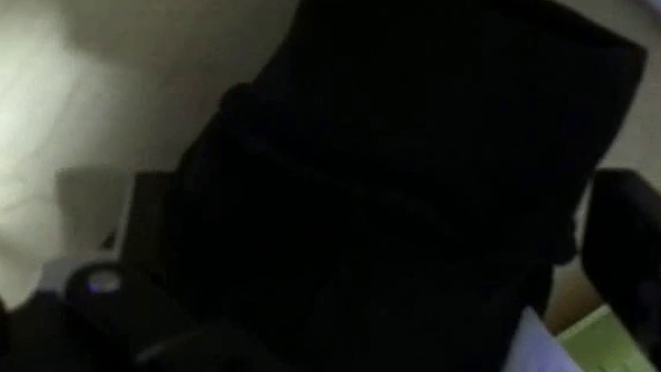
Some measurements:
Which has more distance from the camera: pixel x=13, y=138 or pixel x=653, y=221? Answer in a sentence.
Between pixel x=653, y=221 and pixel x=13, y=138, the greater distance from the camera belongs to pixel x=13, y=138.

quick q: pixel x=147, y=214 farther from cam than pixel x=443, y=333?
no

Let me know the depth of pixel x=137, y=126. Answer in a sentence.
From where the picture was taken, pixel x=137, y=126 is about 187 mm away.

